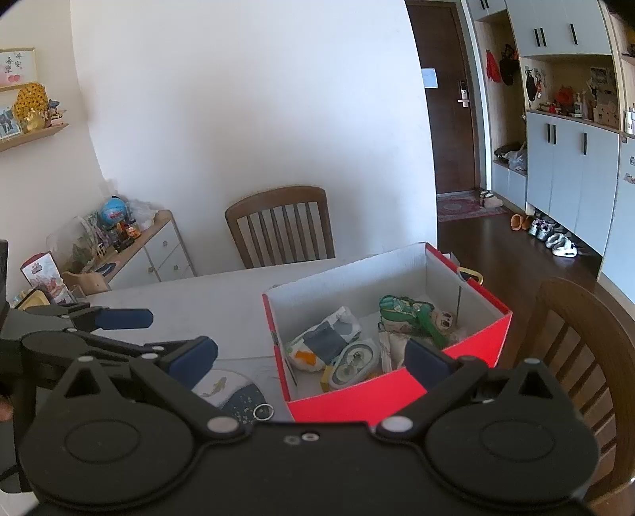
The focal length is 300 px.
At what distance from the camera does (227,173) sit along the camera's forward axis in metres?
1.264

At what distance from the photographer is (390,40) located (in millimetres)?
932

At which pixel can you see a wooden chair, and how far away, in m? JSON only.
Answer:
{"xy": [279, 224], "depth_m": 1.335}

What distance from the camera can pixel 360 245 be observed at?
1.447 meters

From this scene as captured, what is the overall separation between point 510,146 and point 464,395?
3.190m

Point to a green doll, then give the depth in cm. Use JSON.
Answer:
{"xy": [412, 313], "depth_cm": 40.7}

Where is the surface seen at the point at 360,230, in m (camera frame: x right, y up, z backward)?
(0.238, 0.194, -1.406)

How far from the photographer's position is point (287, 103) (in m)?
1.099

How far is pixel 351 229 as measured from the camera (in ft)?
4.605

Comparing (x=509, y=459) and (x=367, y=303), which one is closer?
(x=509, y=459)

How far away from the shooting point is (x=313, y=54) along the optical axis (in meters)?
0.982

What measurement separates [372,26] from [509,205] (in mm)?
2192

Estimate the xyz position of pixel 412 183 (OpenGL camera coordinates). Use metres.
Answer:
(0.466, 0.405, -1.274)

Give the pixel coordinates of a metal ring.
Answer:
(258, 415)

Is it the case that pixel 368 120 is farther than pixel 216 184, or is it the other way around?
pixel 216 184

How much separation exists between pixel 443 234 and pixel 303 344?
215.3 cm

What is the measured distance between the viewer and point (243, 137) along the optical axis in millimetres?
1179

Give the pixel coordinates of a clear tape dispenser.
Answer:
(351, 359)

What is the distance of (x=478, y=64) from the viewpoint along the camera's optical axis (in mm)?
1936

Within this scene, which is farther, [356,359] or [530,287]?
[530,287]

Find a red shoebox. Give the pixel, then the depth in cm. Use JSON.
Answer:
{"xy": [389, 397], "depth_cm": 29.8}

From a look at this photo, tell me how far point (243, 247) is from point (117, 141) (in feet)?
2.881
